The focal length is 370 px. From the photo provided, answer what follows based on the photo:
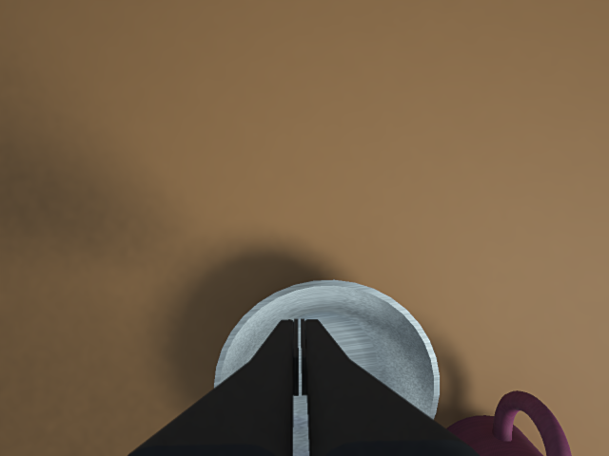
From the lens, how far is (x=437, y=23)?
210 mm

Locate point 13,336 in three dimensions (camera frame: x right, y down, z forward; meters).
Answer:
(-0.175, 0.065, 0.225)

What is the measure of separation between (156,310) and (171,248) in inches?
1.54

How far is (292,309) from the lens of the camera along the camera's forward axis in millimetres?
215

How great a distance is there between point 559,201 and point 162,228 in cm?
23.5

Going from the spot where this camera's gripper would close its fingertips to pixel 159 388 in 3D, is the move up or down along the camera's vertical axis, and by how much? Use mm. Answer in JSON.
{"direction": "down", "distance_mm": 55}

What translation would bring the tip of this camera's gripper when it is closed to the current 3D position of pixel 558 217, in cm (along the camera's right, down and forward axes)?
(15.3, -5.0, 7.1)

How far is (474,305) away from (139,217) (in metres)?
0.207

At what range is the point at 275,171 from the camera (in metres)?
0.217

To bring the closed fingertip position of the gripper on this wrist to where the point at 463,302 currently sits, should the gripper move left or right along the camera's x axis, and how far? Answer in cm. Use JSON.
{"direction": "right", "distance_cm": 9.9}

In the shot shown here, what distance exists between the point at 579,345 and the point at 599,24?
190 millimetres

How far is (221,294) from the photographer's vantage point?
0.737ft

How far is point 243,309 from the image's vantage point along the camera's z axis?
226 mm

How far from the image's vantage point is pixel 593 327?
23.2cm

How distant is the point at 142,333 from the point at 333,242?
12.8 cm

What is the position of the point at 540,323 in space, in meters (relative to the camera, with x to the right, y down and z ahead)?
(0.146, 0.059, 0.231)

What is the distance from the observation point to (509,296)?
0.750 feet

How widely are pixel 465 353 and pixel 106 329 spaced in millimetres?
220

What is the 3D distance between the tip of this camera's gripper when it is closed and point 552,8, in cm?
22.7

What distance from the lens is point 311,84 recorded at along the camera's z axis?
8.37 inches

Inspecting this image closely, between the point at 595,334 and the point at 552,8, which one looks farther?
the point at 595,334

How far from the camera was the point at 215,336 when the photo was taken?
0.228 metres

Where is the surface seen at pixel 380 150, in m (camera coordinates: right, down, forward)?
(0.044, -0.045, 0.217)
